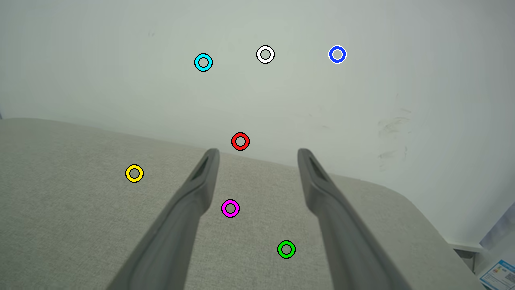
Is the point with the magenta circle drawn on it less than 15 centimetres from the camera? no
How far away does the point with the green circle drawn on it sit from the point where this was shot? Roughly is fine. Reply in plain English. The point with the green circle drawn on it sits 26 centimetres from the camera.
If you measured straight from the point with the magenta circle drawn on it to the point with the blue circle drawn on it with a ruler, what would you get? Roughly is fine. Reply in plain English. The actual distance between the point with the magenta circle drawn on it and the point with the blue circle drawn on it is close to 47 centimetres.
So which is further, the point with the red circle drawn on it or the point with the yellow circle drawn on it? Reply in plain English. Between the point with the yellow circle drawn on it and the point with the red circle drawn on it, the one that lies farther from the camera is the point with the red circle drawn on it.
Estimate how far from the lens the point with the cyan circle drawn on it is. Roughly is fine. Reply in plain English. The point with the cyan circle drawn on it appears at a camera distance of 56 centimetres.
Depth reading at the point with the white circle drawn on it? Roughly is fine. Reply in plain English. The estimated depth of the point with the white circle drawn on it from the camera is 54 centimetres.
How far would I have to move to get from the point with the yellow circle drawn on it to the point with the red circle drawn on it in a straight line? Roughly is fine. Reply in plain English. The direct distance between the point with the yellow circle drawn on it and the point with the red circle drawn on it works out to 34 centimetres.
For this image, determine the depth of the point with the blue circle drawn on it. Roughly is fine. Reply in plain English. The point with the blue circle drawn on it is at a depth of 52 centimetres.
